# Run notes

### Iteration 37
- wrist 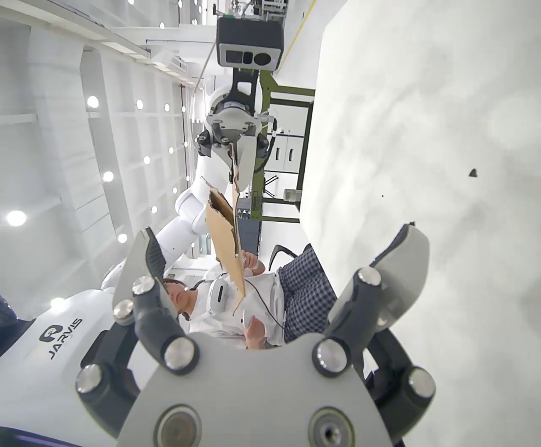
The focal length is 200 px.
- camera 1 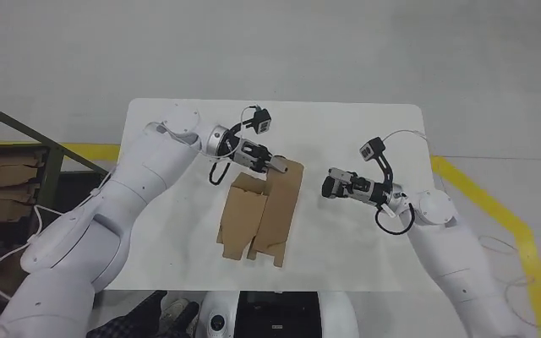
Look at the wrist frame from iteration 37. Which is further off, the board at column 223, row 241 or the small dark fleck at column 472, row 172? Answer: The board.

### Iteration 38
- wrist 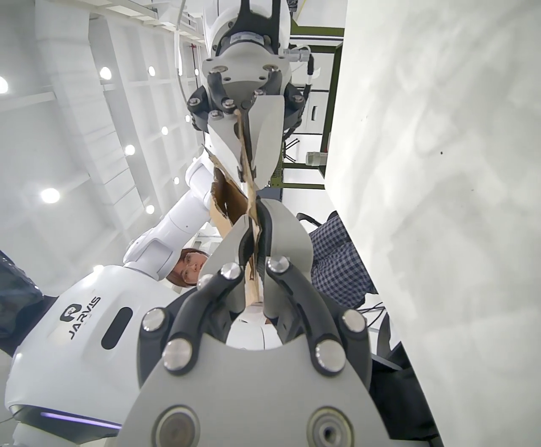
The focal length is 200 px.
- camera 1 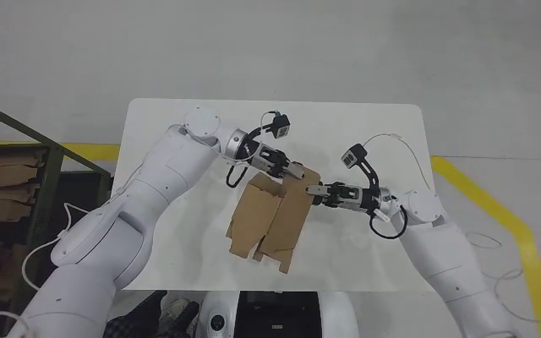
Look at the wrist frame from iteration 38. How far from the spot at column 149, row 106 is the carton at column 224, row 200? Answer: 5.614 m.

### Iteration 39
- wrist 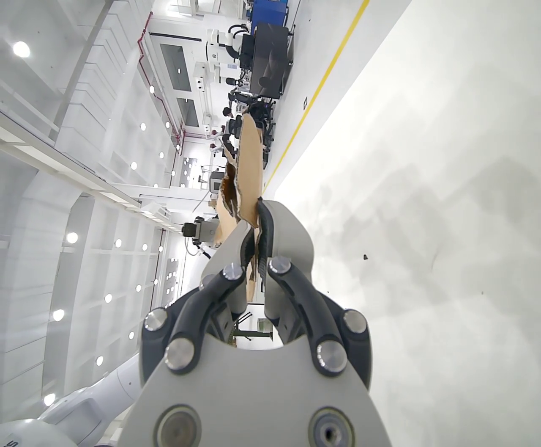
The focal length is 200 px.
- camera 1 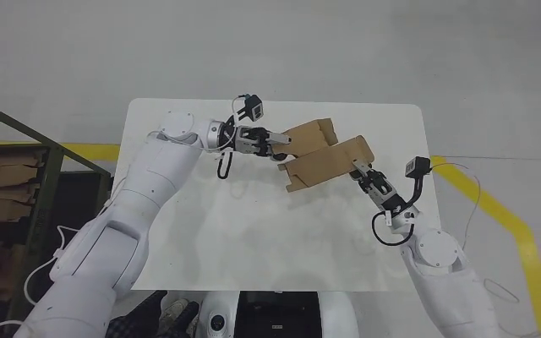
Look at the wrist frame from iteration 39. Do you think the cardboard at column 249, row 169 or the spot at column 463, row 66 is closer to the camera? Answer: The cardboard at column 249, row 169.
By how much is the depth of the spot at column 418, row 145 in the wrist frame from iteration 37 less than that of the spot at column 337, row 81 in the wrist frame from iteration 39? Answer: 1.404 m.
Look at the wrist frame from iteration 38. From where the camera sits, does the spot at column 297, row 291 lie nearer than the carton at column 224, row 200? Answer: Yes.
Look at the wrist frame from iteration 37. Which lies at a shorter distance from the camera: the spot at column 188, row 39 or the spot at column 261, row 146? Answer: The spot at column 261, row 146.
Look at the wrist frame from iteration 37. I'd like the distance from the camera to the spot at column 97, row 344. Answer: 0.311 m.
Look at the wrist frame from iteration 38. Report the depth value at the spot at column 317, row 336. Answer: 0.061 m.
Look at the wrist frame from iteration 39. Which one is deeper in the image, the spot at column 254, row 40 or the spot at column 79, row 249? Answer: The spot at column 79, row 249.
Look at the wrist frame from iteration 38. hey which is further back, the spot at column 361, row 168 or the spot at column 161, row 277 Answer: The spot at column 161, row 277.
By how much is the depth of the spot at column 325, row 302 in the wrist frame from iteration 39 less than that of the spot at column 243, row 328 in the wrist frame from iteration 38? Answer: 0.339 m.
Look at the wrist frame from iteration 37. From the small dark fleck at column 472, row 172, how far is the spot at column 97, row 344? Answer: 0.554 m.
